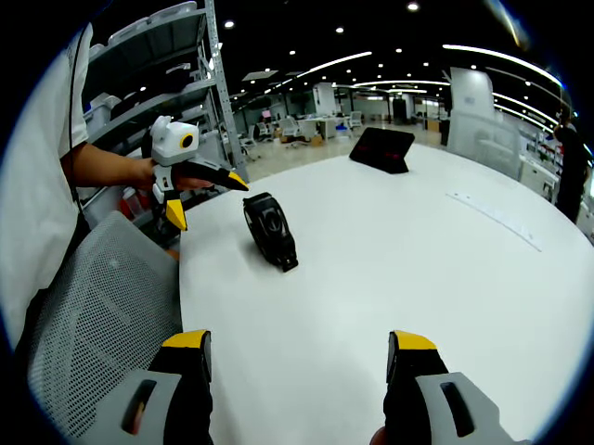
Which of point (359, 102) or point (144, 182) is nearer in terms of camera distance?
point (144, 182)

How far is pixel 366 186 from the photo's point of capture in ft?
1.38

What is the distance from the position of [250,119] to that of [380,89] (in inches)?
167.65

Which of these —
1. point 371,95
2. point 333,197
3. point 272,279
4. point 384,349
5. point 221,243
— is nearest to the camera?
point 384,349

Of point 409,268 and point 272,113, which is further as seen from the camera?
point 272,113

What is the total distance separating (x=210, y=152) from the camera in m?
1.07

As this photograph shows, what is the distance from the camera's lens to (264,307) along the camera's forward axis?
21.1cm

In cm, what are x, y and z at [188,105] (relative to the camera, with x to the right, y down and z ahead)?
(-80.1, -94.2, 101.3)

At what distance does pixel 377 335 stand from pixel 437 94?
659.6cm

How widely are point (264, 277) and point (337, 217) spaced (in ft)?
0.54

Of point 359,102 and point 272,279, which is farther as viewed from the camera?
point 359,102

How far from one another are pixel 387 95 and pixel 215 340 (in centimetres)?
694.5

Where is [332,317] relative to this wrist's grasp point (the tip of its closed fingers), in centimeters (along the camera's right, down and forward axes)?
(2.9, 2.2, 6.3)

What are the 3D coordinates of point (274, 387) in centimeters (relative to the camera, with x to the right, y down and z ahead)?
(-2.3, 13.5, 13.5)

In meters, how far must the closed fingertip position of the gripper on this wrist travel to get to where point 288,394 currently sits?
0.08

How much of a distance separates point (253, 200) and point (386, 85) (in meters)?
6.88

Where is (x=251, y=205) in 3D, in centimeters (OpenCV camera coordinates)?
(-6.5, -4.1, 25.8)

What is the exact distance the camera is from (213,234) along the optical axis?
1.193 ft

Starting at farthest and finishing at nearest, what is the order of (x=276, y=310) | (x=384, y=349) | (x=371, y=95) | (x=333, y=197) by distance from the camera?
(x=371, y=95) > (x=333, y=197) > (x=276, y=310) > (x=384, y=349)

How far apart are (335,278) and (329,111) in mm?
6191

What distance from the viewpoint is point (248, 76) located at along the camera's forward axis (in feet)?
13.22

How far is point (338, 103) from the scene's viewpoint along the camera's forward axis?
5018mm

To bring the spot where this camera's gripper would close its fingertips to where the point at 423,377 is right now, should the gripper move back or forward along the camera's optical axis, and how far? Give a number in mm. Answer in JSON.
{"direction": "back", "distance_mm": 71}

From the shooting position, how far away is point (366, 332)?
167 mm

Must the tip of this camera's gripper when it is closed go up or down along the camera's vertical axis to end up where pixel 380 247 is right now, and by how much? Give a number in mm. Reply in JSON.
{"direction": "up", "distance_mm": 45}

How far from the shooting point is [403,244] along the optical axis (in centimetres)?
25.3

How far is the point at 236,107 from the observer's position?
482.1 centimetres
